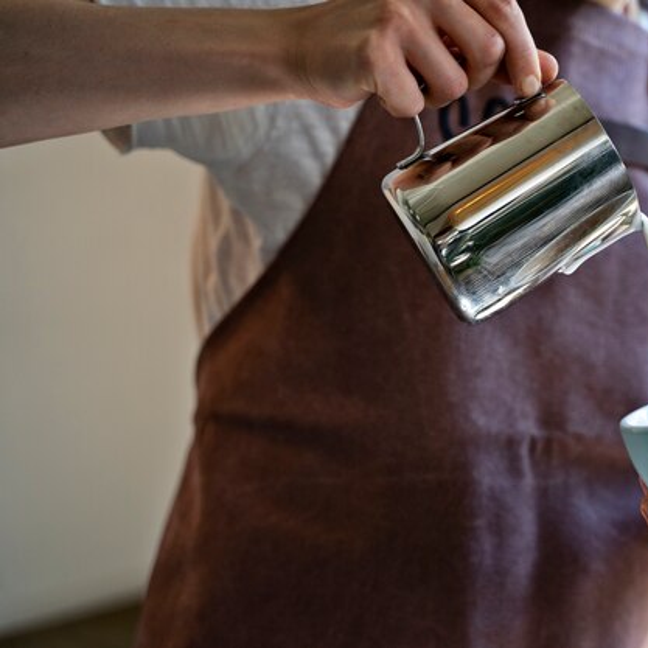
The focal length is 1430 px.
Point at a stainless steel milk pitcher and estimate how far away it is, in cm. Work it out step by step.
Location: (513, 199)
Opposite edges: (417, 246), (613, 149)
Span in the image = sqrt((613 - 417)^2 + (246 - 149)^2) = 219 px
True span ≈ 10.4 cm
Depth = focal length * true span / span in the image = 1430 * 10.4 / 219 = 67.9 cm
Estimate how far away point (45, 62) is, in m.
0.657
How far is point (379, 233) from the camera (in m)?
0.850
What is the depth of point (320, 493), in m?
0.841
